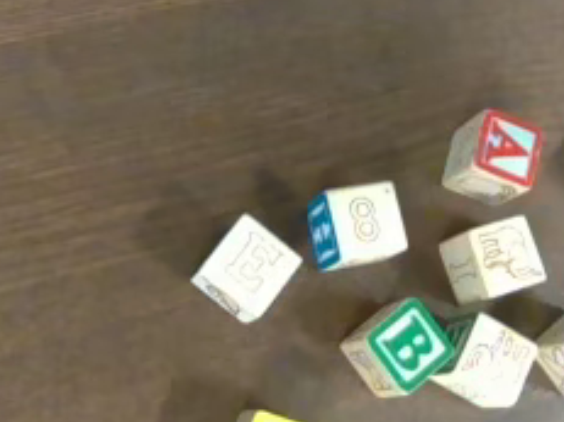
Would you mind estimating how wide the pale block @ x=252, y=264 is?
[A] 3.1 inches [B] 1.9 inches [C] 1.1 inches
Answer:
C
How broad is the green-marked cube @ x=399, y=350?
[A] 0.8 inches [B] 1.5 inches
Answer:
B
What's the camera's distance to the green-marked cube @ x=399, y=350?
[A] 12.8 inches [B] 22.5 inches
Answer:
A
